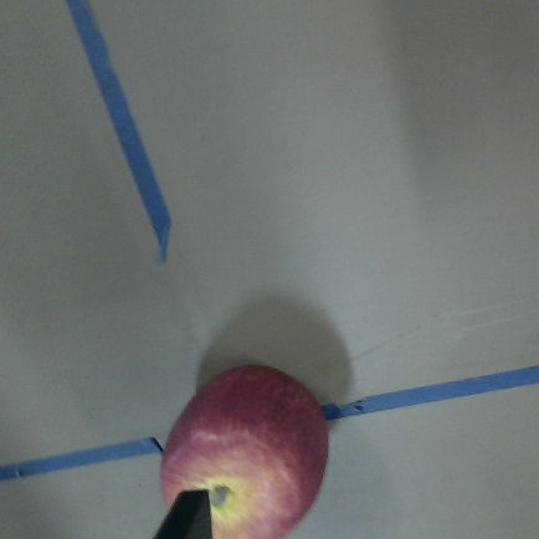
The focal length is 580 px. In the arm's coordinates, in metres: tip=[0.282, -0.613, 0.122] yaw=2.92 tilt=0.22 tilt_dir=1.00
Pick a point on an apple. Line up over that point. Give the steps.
Apple: at (247, 441)
Spot straight below the gripper: (384, 329)
Gap right in the image ≈ -0.057 m
Gap up in the image ≈ -0.029 m
Image right, in the arm's axes = (cos(yaw), sin(yaw)) = (cos(2.92), sin(2.92)) = (-0.976, 0.220)
Image up, in the arm's axes = (-sin(yaw), cos(yaw)) = (-0.220, -0.976)
Move = gap right × image right + gap up × image up = -0.057 × (-0.976, 0.220) + (-0.029) × (-0.220, -0.976) = (0.062, 0.016) m
Target = tip + move = (0.282, -0.613) + (0.062, 0.016) = (0.344, -0.597) m
Distance to move = √(0.062² + 0.016²) = 0.064 m
Lined up already (within 0.02 m)? 0.064 ≥ 0.02, so no
